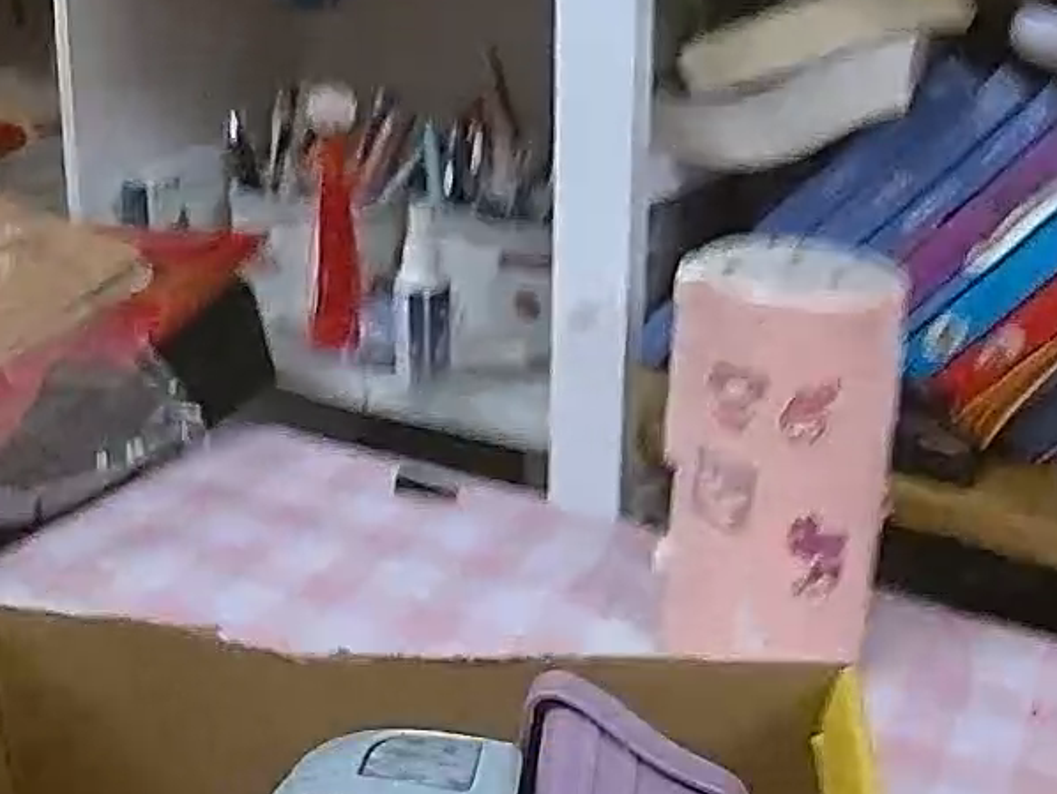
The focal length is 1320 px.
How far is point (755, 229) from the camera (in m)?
0.643
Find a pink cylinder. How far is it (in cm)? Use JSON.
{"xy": [787, 333], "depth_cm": 45.0}
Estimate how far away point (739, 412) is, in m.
0.469
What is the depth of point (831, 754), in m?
0.306
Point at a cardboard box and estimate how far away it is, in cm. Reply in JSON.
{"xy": [69, 748], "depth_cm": 35.6}
